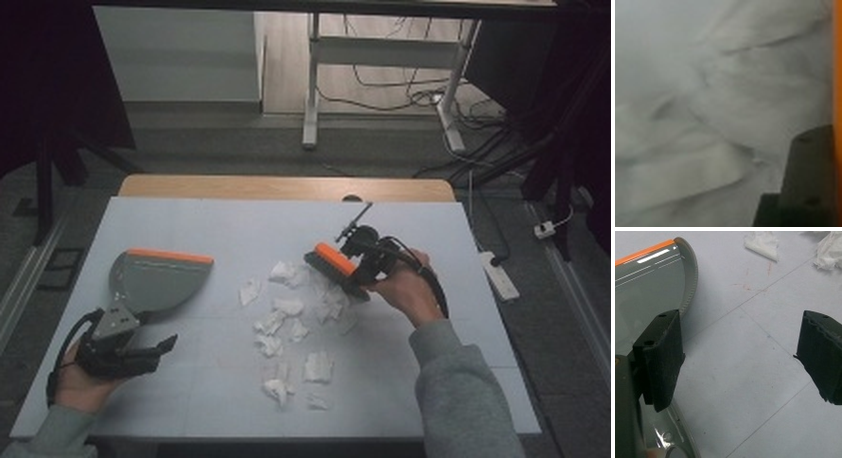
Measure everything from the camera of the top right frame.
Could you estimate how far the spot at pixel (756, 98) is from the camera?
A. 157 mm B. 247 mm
A
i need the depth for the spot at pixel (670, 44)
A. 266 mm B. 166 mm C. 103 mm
B
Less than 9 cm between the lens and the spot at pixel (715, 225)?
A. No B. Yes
A
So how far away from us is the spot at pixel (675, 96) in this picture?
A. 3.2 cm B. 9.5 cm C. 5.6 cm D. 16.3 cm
D
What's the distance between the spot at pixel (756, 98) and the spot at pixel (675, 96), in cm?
2.6 cm.
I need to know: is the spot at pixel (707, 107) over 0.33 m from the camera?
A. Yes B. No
B
